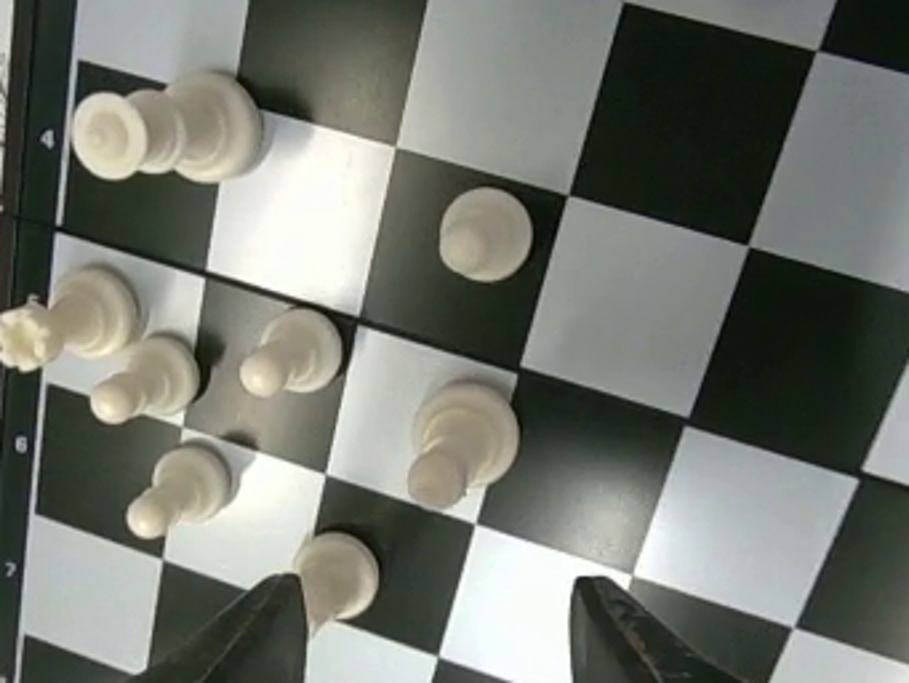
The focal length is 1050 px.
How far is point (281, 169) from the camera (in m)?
0.189
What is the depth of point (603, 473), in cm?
19.4
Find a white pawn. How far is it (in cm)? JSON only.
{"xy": [339, 577], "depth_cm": 20.4}
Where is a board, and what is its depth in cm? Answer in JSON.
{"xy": [859, 172], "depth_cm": 16.7}
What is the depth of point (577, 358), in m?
0.188
